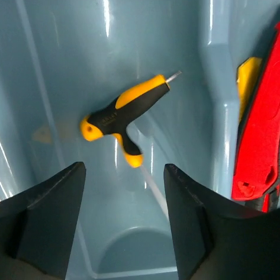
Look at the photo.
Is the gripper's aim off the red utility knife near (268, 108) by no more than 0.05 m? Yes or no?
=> No
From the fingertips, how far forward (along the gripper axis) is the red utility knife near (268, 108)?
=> 0.046 m
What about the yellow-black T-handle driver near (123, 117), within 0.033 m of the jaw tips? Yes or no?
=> No
